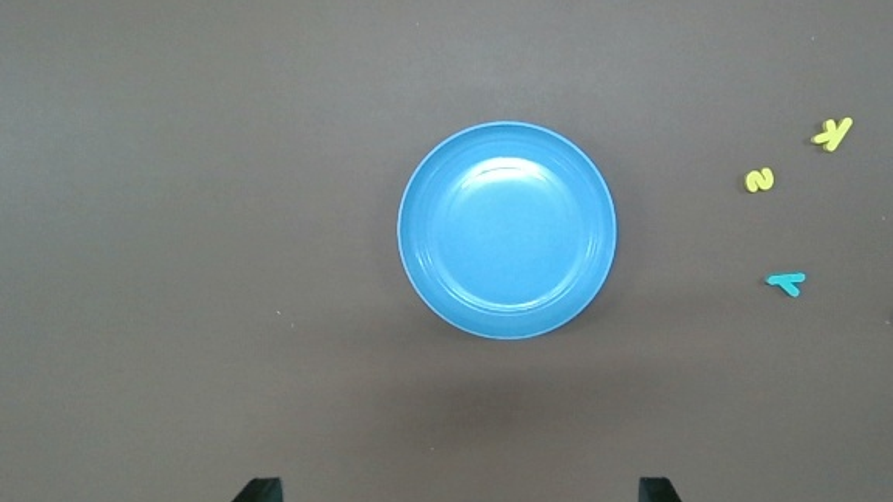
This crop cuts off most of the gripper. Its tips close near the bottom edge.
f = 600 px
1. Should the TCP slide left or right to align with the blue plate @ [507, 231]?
Right
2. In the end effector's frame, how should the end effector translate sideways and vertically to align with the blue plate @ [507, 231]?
Right by 1.6 cm and up by 5.7 cm
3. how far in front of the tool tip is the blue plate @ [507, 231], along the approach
40.3 cm
